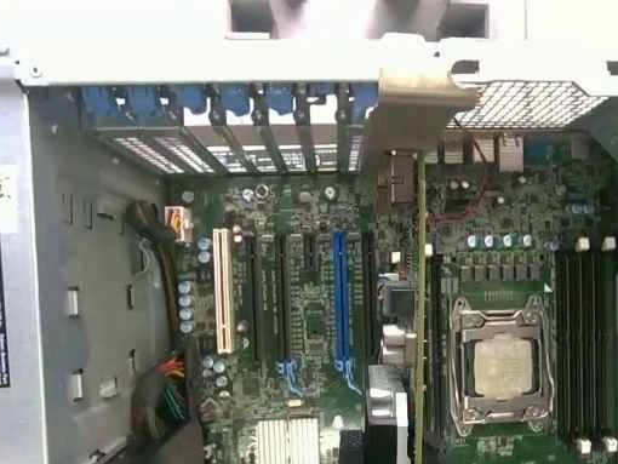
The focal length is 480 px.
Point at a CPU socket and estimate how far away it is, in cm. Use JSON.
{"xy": [502, 381], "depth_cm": 34.7}
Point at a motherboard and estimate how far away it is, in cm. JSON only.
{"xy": [293, 263], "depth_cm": 34.2}
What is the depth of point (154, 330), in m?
0.311
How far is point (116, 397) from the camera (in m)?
0.258
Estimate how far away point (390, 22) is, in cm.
35.6
